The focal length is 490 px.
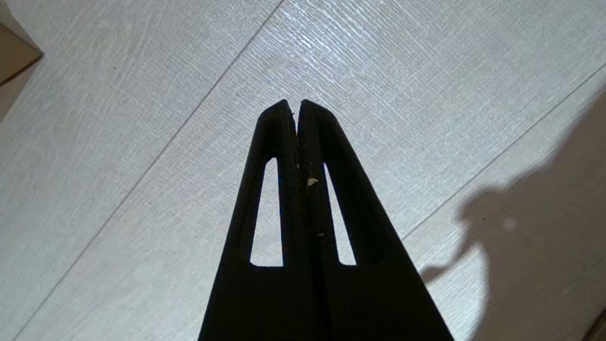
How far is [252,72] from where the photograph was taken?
1.071ft

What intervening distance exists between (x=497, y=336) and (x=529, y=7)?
0.288m

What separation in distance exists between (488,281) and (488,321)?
4.5cm

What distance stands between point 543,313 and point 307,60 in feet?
1.015

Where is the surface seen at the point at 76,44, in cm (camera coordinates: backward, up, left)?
(-31.4, 8.6, 15.6)

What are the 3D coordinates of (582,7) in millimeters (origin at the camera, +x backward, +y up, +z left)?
(-322, 106, -179)

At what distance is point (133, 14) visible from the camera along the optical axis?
0.305 m

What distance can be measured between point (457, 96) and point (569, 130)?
0.091m

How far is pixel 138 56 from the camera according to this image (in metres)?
0.318

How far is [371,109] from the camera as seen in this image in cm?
34.7

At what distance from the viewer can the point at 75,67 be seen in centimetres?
32.1

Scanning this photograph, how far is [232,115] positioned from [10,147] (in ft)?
0.563

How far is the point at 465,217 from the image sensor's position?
395 mm

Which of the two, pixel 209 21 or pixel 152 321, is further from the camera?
pixel 152 321

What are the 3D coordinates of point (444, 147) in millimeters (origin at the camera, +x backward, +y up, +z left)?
(-367, 18, -102)

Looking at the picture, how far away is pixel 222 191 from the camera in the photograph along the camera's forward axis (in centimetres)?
36.8

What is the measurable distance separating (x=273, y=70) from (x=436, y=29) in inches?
4.34

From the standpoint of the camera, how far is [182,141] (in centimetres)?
34.6

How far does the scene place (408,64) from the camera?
1.093 ft
